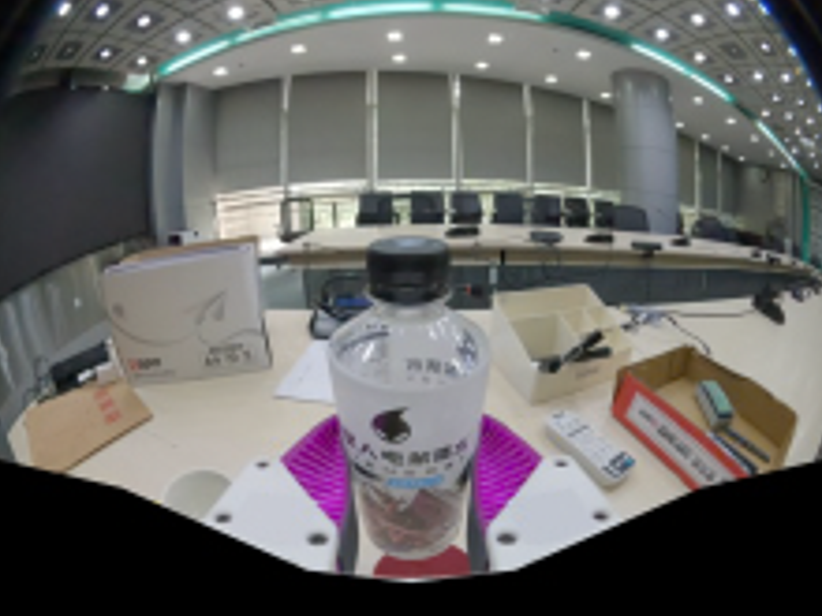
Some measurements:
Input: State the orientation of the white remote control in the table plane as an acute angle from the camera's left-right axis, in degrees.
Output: 66
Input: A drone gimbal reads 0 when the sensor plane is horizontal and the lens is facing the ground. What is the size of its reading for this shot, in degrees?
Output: 69
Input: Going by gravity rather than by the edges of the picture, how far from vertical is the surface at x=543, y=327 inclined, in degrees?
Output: 1
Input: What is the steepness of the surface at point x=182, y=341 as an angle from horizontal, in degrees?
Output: 89
